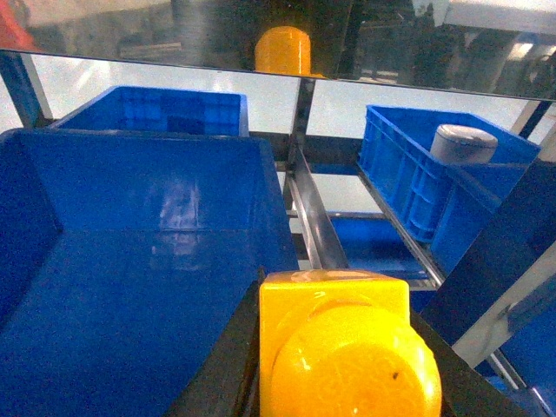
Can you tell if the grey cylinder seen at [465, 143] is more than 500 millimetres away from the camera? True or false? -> true
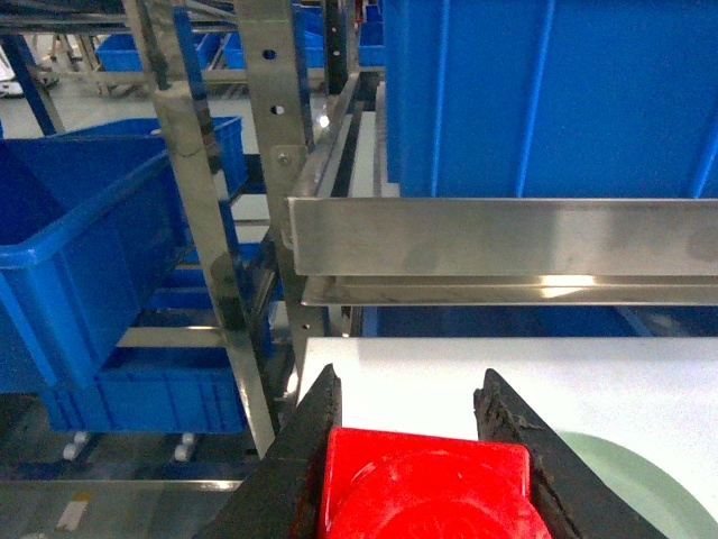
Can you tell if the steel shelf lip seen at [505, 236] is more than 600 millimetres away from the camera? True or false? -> false
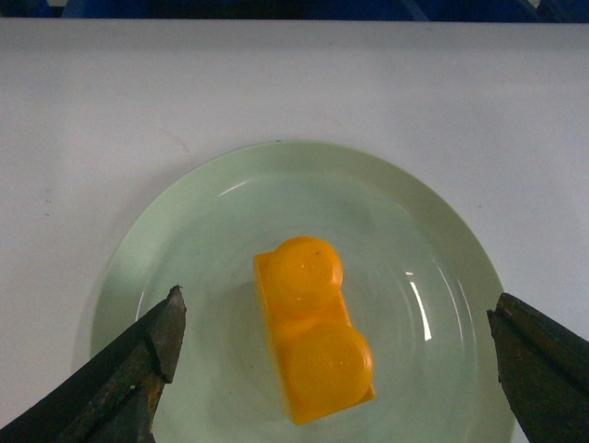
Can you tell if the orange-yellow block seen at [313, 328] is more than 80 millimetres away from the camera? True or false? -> true
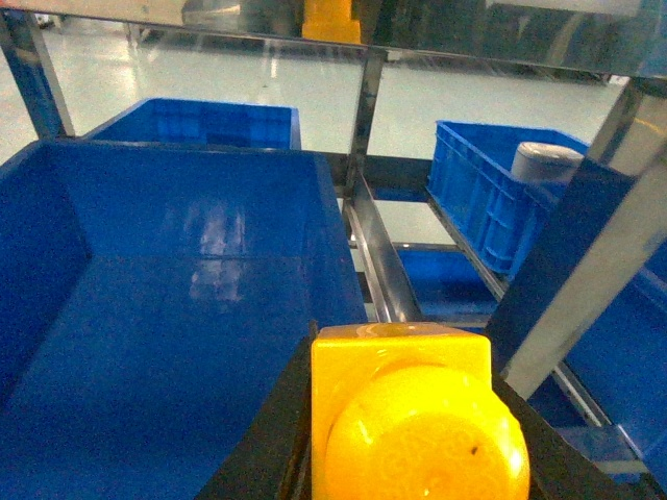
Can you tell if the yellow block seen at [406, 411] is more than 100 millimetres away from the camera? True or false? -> false
